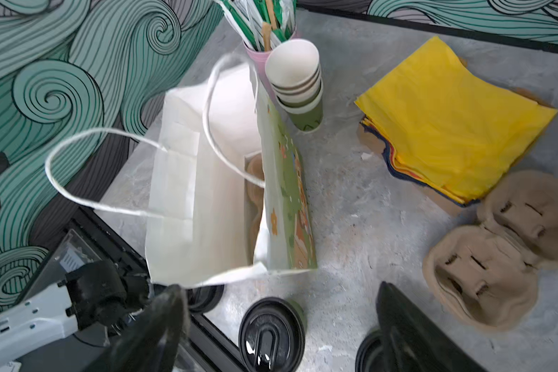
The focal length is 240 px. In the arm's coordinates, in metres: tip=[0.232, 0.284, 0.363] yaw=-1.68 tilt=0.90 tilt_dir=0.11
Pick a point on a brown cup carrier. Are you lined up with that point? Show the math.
Brown cup carrier: pixel (540, 228)
Where the gripper would land if lowered vertically: (332, 279)
Gap right in the image ≈ 0.290 m
Gap up in the image ≈ 0.064 m
Image right, in the arm's axes = (cos(yaw), sin(yaw)) = (cos(-1.68), sin(-1.68)) = (-0.109, -0.994)
Image up, in the arm's axes = (-sin(yaw), cos(yaw)) = (0.994, -0.109)
Move = gap right × image right + gap up × image up = 0.290 × (-0.109, -0.994) + 0.064 × (0.994, -0.109) = (0.032, -0.295) m
Goal = tip + move = (0.232, 0.284) + (0.032, -0.295) = (0.264, -0.011) m
Length of the move = √(0.032² + (-0.295)²) = 0.297 m
Lined up (within 0.02 m)? 0.297 ≥ 0.02, so no
